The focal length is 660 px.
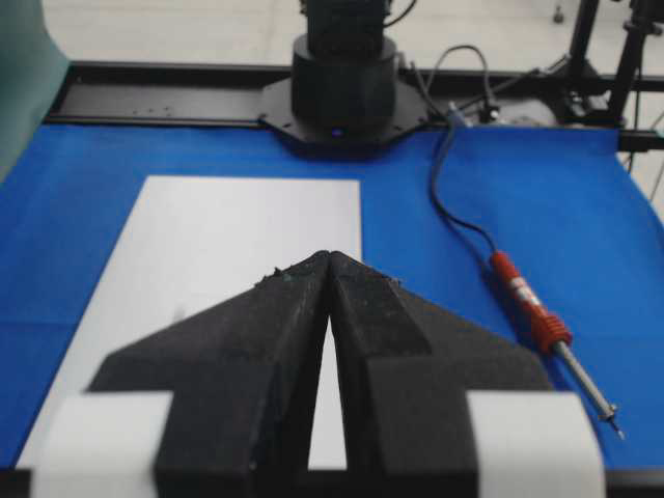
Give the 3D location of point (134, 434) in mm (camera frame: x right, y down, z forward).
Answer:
(-18, 19, 65)

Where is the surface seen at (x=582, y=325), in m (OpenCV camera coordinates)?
(0.214, 0.066, 0.538)

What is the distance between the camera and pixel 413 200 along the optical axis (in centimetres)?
67.4

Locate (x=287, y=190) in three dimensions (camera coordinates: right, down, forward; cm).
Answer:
(-3.4, -5.6, 68.4)

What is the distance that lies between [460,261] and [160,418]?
1.792ft

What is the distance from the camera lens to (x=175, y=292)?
0.55 meters

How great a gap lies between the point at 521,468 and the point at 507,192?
667mm

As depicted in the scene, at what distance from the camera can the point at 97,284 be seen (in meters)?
0.56

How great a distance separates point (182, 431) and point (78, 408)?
0.038ft

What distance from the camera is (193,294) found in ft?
1.79

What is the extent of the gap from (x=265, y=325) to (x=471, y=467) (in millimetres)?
38

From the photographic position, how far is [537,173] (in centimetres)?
73.6

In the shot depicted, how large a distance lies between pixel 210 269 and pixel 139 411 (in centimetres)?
51.2

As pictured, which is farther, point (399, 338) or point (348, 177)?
point (348, 177)

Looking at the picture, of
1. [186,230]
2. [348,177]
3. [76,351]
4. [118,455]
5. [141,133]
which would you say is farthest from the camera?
[141,133]

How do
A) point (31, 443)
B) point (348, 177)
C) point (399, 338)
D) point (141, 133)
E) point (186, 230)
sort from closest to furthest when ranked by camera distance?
point (399, 338) → point (31, 443) → point (186, 230) → point (348, 177) → point (141, 133)

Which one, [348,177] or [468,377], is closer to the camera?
[468,377]

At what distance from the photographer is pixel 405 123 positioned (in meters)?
0.76

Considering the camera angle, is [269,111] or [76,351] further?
[269,111]

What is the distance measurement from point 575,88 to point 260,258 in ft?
1.69

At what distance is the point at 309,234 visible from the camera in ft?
2.03

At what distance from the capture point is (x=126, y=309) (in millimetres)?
535

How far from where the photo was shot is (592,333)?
53.1 centimetres
